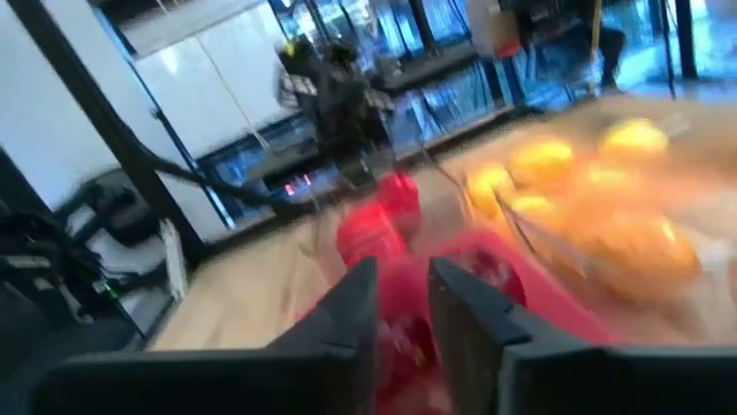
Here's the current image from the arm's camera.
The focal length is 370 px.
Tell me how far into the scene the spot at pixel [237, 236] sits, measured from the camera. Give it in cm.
That's 77.0 cm.
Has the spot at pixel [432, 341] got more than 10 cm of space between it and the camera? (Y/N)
Y
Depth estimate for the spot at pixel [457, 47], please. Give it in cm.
Approximately 113.2 cm.
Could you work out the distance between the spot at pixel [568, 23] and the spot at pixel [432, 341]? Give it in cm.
I'd say 253.4 cm.
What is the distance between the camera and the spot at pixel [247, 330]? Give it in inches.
18.5 in from the camera.
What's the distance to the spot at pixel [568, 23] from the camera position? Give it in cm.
I'd say 221.9 cm.
